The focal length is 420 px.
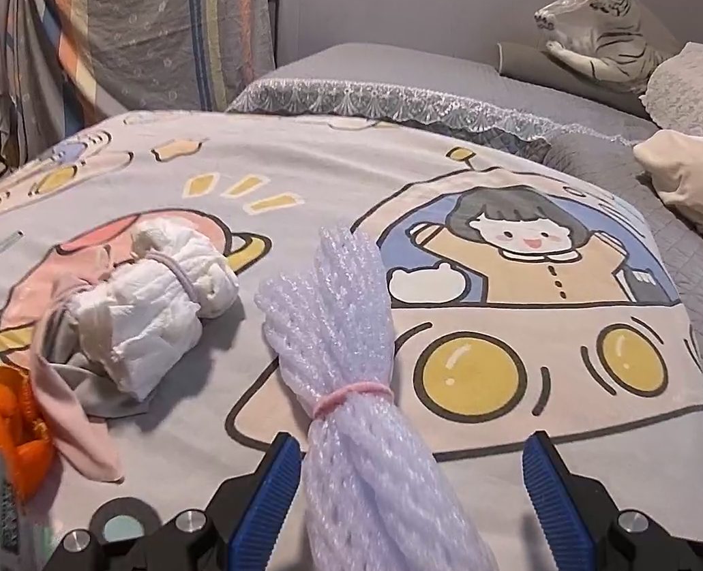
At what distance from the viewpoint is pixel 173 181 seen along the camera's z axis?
31.2cm

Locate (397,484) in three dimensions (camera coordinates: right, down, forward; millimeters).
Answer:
(11, 53, 102)

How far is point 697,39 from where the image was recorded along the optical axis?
1273mm

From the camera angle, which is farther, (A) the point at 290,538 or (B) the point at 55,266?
(B) the point at 55,266

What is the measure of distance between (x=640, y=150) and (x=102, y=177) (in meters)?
0.917

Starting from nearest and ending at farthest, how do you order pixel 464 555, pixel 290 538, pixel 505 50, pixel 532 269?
pixel 464 555, pixel 290 538, pixel 532 269, pixel 505 50

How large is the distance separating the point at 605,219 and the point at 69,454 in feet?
1.197

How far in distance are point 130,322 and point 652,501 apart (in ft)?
0.707

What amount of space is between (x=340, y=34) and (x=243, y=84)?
0.606 metres

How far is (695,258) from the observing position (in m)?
0.499

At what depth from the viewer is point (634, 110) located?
1.406 meters

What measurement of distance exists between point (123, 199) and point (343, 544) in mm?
299

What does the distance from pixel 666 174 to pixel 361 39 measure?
5.542ft

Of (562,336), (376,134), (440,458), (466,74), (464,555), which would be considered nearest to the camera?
(464,555)

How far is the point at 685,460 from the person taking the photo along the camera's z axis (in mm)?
129

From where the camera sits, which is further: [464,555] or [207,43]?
[207,43]

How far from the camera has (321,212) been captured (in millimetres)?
268

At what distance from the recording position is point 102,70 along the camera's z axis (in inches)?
62.91

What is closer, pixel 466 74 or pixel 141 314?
pixel 141 314

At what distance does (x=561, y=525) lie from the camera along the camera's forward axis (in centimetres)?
7.2

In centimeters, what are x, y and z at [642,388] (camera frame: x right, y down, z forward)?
(13.5, 4.6, 15.7)

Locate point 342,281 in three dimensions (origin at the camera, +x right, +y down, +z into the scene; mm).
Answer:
(-4, -2, 166)

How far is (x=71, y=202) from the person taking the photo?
29.7 cm
